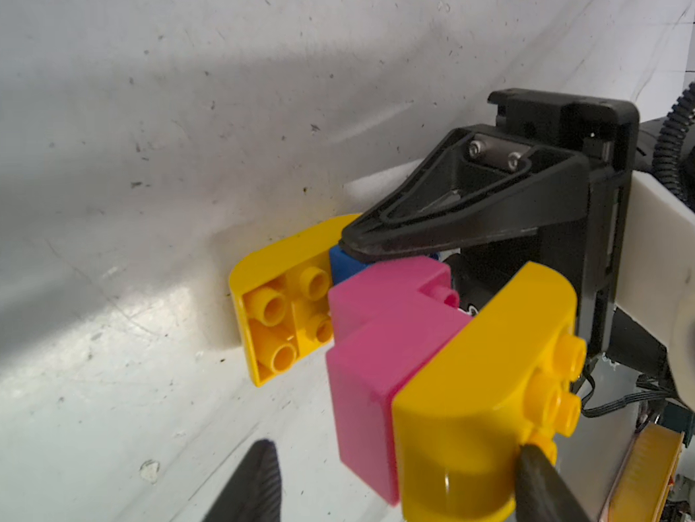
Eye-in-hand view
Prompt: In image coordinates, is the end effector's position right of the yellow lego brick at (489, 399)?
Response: no

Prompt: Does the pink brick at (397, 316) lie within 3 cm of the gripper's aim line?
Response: yes

